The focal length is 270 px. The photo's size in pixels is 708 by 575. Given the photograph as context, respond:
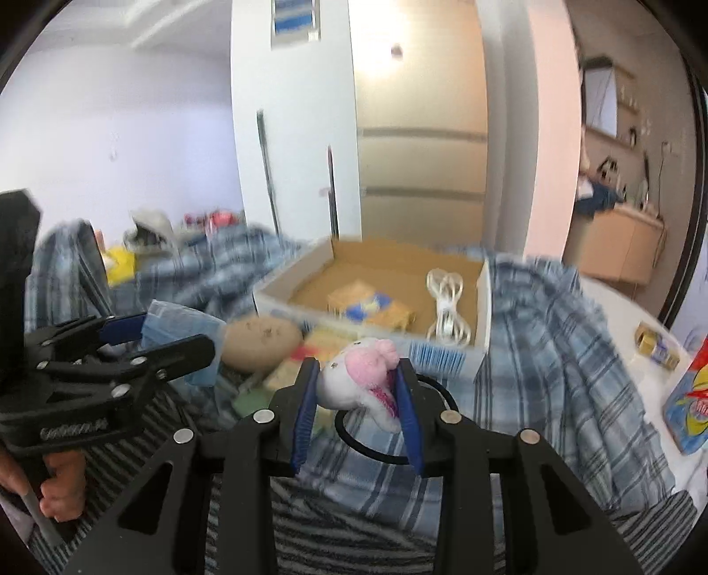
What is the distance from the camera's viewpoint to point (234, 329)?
0.240 meters

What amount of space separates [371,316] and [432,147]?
0.894 meters

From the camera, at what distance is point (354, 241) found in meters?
0.401

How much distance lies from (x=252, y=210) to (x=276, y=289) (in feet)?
5.420

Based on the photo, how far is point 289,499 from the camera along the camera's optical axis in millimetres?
120

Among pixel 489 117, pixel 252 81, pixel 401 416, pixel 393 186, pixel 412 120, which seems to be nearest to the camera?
pixel 401 416

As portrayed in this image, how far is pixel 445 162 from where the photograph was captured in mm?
909

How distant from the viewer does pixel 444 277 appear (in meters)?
0.322

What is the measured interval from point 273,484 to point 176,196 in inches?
123.74

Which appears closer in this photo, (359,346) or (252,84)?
(359,346)

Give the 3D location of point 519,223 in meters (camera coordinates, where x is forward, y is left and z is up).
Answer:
(1.121, -0.816, 0.352)

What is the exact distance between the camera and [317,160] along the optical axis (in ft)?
4.855

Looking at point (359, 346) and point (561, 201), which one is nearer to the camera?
point (359, 346)

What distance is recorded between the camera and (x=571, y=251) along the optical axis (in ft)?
3.462

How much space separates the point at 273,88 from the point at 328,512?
1853mm

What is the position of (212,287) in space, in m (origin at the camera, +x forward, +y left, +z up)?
(0.327, 0.186, 0.010)

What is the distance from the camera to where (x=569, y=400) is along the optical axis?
0.539 feet

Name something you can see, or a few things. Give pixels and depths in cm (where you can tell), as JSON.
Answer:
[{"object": "round tan cushion", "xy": [261, 347], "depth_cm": 22.1}, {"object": "open cardboard box", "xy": [482, 309]}, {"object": "blue plaid cloth", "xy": [552, 335], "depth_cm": 23.3}, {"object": "coiled white cable", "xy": [447, 309]}, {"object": "black ring", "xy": [390, 458]}, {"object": "cigarette pack", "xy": [369, 307], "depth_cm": 28.7}]
